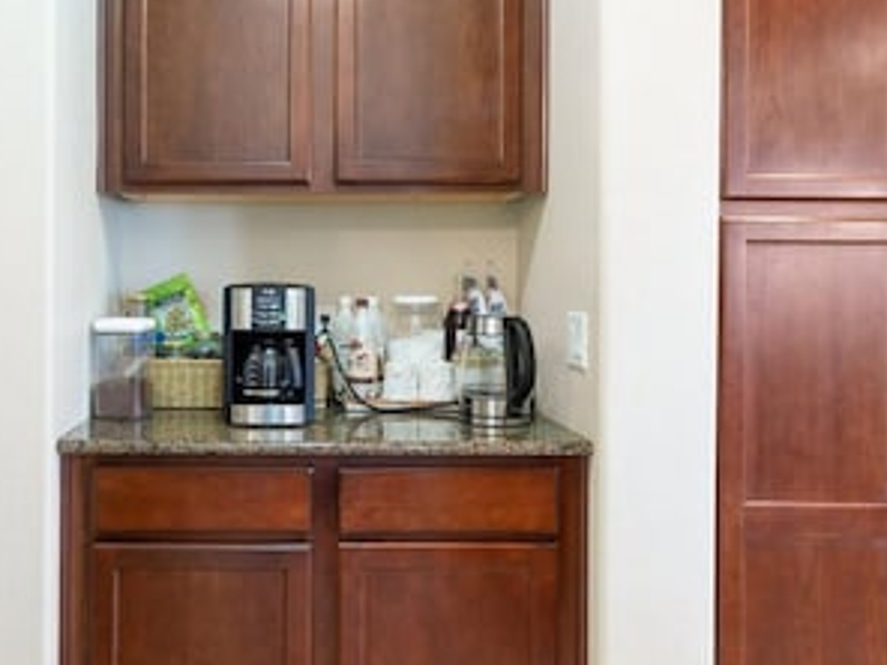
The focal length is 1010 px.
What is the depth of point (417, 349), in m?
2.61
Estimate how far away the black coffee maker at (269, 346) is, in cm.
237.1
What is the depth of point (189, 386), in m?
2.63
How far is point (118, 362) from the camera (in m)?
2.48
